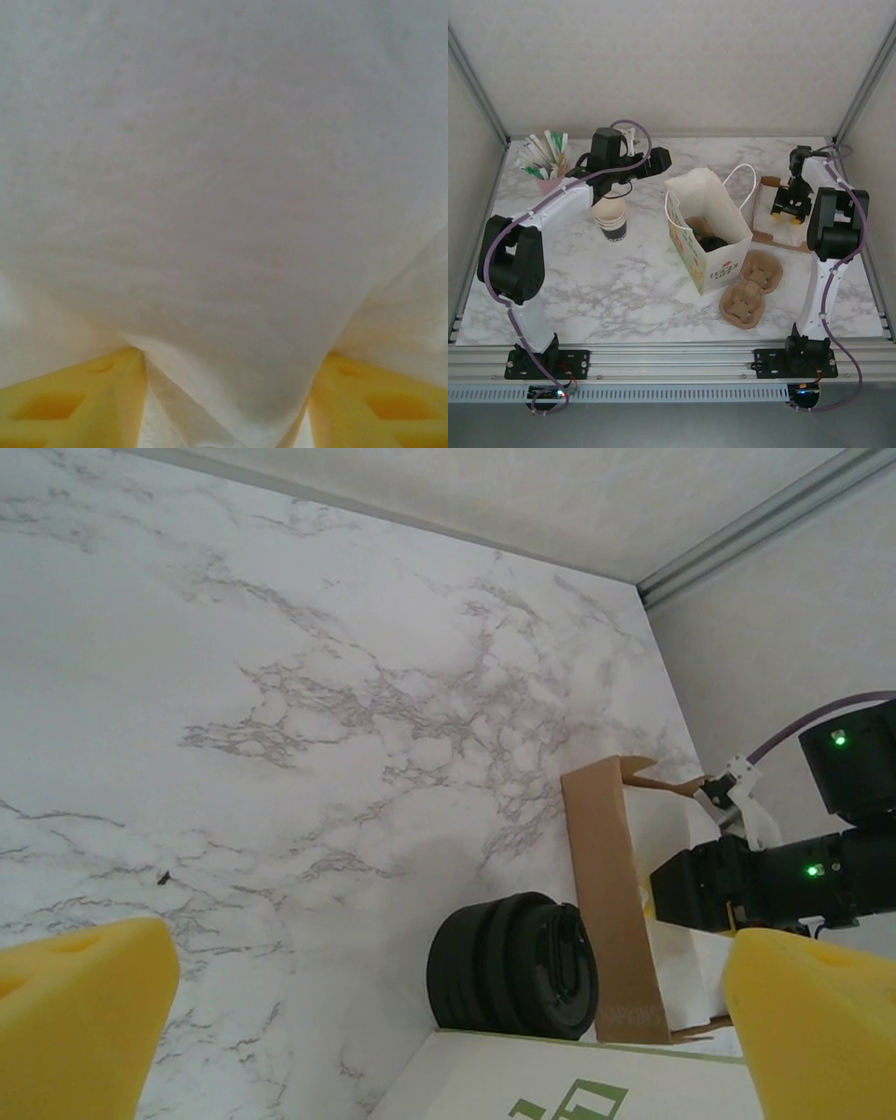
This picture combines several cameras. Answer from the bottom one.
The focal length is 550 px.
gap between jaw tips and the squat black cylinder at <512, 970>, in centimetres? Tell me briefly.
From the end effector fingertips to the squat black cylinder at <512, 970> it is 19.9 centimetres.

